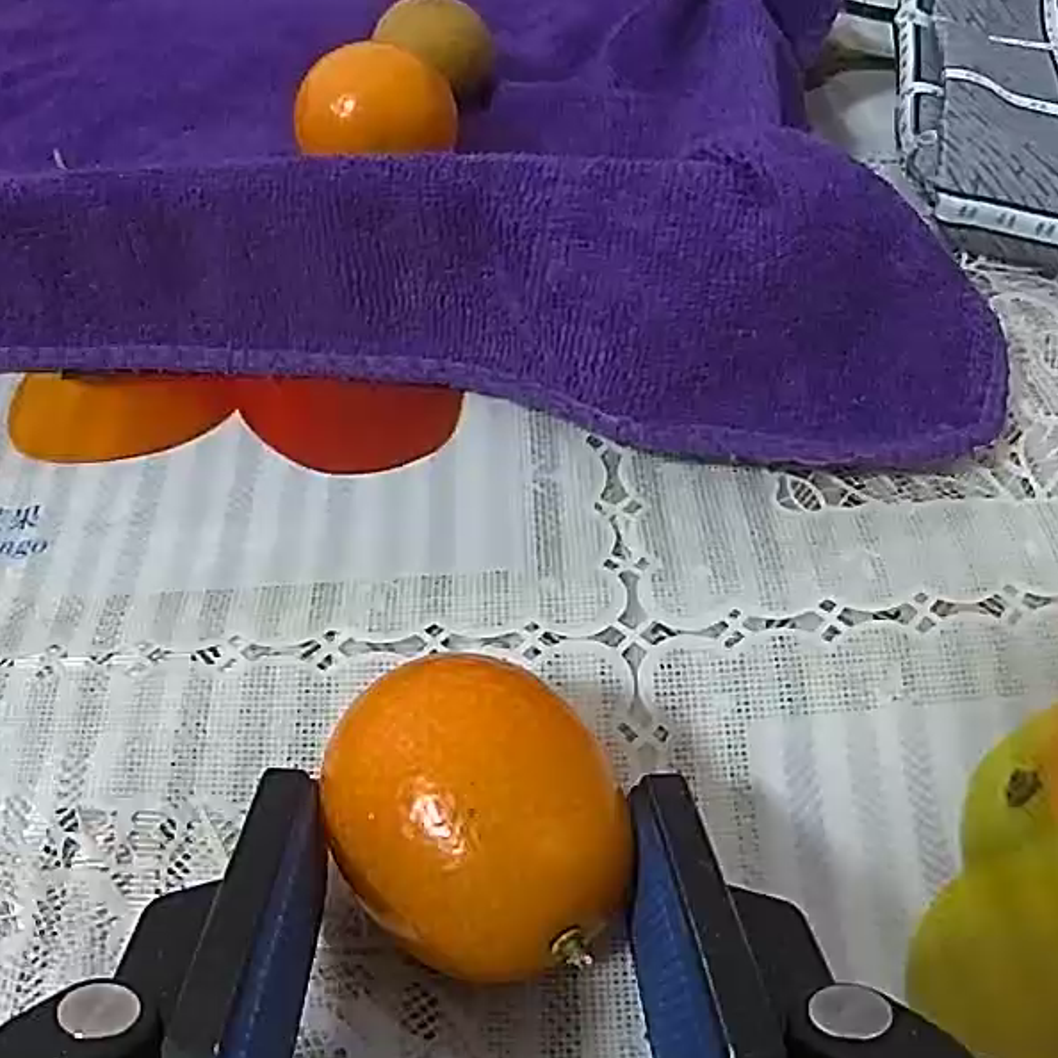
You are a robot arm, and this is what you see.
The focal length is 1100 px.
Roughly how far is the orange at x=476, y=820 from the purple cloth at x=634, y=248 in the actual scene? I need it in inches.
Approximately 3.4 inches.

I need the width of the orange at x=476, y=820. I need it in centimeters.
About 2.8 centimeters, judging by the image.

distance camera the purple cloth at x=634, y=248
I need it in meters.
0.152 meters from the camera.

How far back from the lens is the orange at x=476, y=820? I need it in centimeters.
10.2 centimeters or so.

